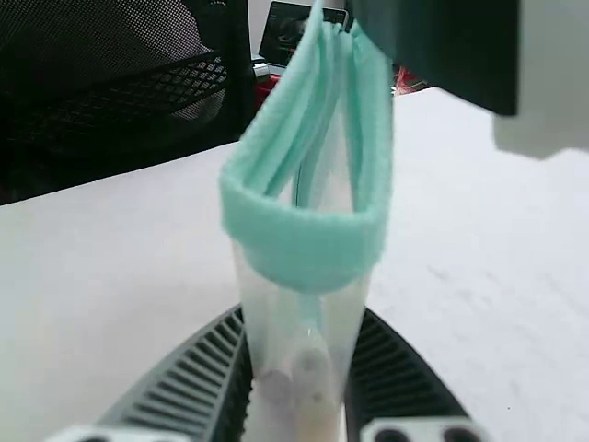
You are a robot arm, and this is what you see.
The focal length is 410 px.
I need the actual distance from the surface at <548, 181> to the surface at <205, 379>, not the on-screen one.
33.0 centimetres or so.
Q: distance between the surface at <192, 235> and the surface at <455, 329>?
approx 20.2 centimetres
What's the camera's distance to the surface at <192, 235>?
Roughly 32.9 centimetres.
